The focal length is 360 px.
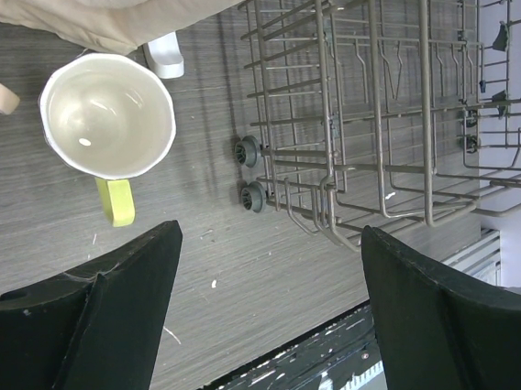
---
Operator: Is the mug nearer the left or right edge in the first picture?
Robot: left
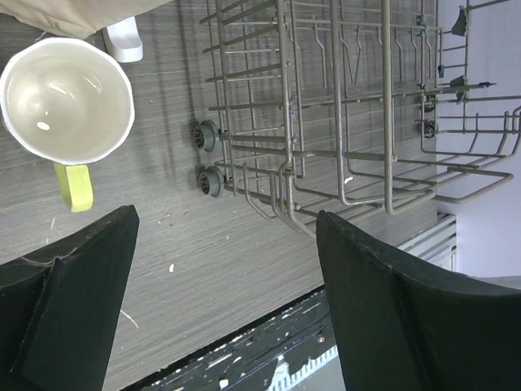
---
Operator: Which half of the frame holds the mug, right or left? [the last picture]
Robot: left
